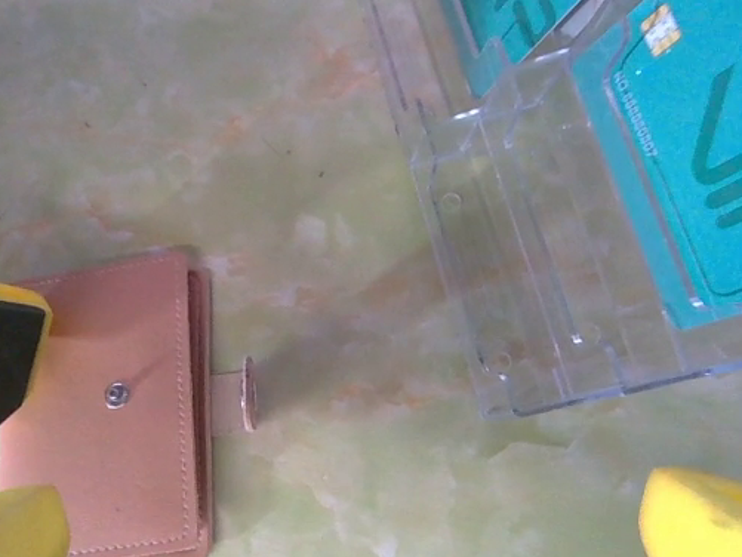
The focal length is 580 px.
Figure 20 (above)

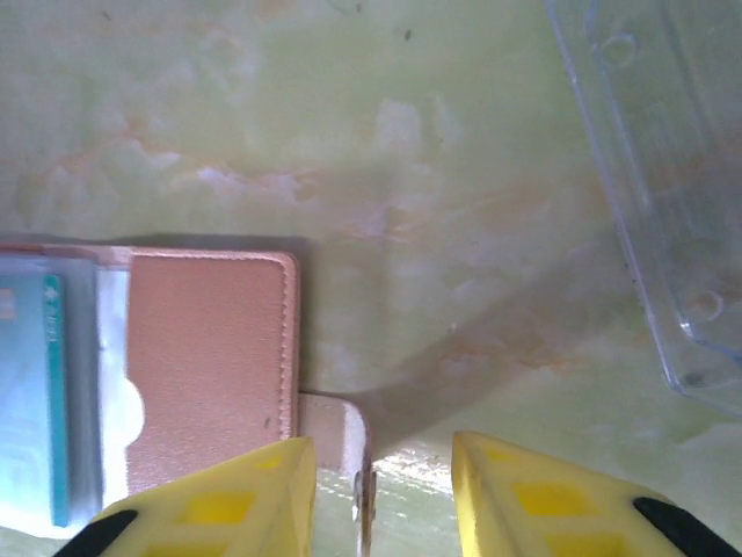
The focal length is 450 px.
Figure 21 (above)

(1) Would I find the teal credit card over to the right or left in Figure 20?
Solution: right
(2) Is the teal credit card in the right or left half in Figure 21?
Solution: left
